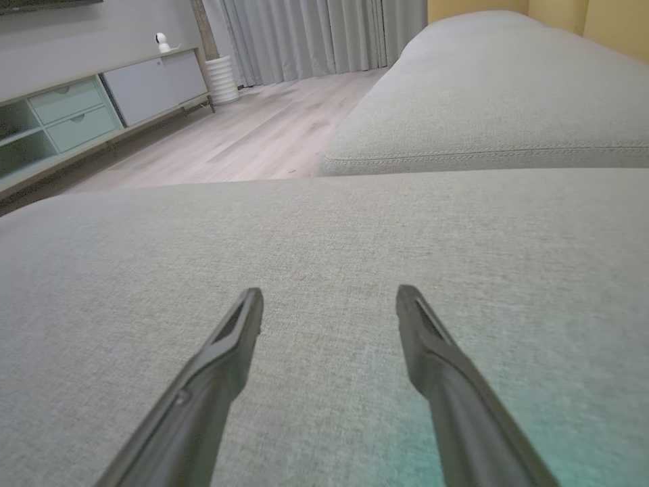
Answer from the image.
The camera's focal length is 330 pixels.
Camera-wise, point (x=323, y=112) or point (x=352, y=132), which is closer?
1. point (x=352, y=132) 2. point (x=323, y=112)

1.

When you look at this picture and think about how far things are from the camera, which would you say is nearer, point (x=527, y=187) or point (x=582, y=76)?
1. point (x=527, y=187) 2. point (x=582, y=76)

1.

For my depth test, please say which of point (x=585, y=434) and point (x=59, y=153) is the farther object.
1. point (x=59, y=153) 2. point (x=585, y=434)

1.

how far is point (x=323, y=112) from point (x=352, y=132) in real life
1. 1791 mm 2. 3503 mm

1.

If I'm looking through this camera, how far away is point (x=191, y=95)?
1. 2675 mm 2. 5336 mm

1.

